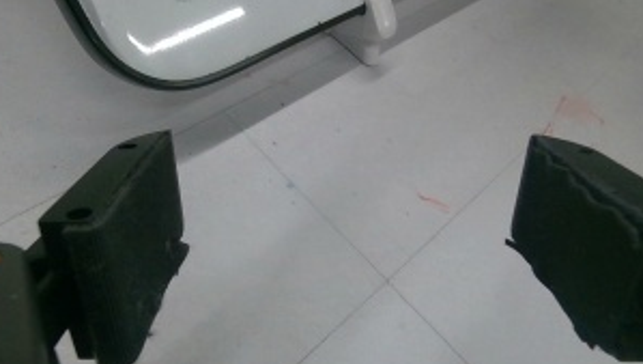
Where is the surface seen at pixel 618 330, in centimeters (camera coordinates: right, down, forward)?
(5.0, 2.5, 7.7)

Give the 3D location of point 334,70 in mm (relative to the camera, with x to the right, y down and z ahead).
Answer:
(6, -51, 215)

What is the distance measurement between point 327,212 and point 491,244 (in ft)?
0.21

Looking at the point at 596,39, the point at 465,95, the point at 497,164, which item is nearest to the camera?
the point at 497,164

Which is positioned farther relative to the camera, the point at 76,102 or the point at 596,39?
the point at 596,39

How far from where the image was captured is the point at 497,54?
0.25 m

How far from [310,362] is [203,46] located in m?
0.11

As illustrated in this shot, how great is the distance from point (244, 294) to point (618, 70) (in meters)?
0.25

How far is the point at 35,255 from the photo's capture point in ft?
0.24

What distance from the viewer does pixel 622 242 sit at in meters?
0.07

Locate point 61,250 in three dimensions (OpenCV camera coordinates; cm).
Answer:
(-4.0, 1.1, 7.1)

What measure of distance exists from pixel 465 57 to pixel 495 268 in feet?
0.39

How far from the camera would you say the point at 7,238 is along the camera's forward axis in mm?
139

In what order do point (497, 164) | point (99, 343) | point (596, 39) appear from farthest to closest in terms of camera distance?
point (596, 39) > point (497, 164) > point (99, 343)

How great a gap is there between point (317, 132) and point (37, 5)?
0.422 feet

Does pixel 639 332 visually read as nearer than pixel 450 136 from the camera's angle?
Yes

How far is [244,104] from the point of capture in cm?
19.1

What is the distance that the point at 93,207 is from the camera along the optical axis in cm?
7.3

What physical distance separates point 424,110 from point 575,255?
0.14m

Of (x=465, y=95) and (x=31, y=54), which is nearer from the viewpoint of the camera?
(x=31, y=54)

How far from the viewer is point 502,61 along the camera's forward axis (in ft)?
0.82

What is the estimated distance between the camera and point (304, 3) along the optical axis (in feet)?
0.59

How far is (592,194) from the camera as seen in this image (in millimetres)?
83
